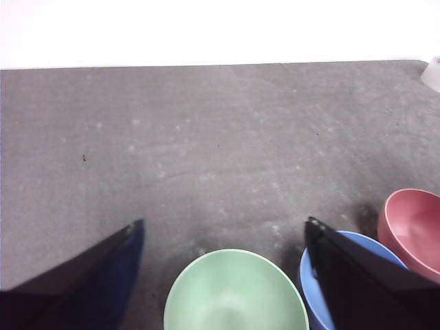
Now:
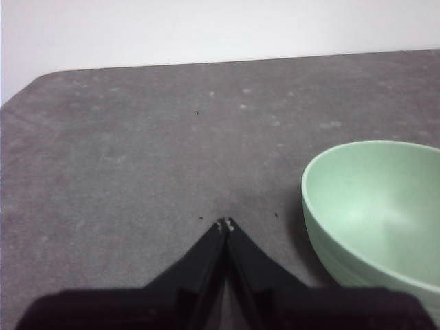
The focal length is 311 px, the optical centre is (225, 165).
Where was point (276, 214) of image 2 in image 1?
[153, 294]
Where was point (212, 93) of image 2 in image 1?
[99, 126]
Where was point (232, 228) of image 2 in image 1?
on the gripper
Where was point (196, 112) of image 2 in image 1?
[83, 157]
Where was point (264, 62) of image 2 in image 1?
[155, 73]
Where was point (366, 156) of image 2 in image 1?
[217, 260]
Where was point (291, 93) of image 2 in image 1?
[177, 128]
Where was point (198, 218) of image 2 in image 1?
hidden
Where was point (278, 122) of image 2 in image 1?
[163, 173]
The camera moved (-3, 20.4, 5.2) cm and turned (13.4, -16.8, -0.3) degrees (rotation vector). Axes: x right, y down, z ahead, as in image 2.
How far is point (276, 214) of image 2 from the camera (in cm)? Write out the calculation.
In image 1: (153, 294)
Lens distortion: small
Corrected for the turn = (153, 294) rotated by (-13.4, 16.8, 0.3) degrees = (242, 385)
Disparity in y = 385 - 214 = 171 px
Pixels from centre = 385 - 165 = 220 px
Depth = (focal length × move down - pixels from centre × move ahead) / disparity = (311 × 20.4 - 220 × 5.2) / 171 = (6344.4 - 1144) / 171 = 5200.4 / 171 = 30.4 cm
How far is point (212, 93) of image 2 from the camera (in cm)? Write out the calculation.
In image 1: (99, 126)
Lens distortion: small
Corrected for the turn = (99, 126) rotated by (-13.4, 16.8, 0.3) degrees = (197, 199)
Disparity in y = 199 - 93 = 106 px
Pixels from centre = 199 - 165 = 34 px
Depth = (focal length × move down - pixels from centre × move ahead) / disparity = (311 × 20.4 - 34 × 5.2) / 106 = (6344.4 - 176.8) / 106 = 6167.6 / 106 = 58.2 cm
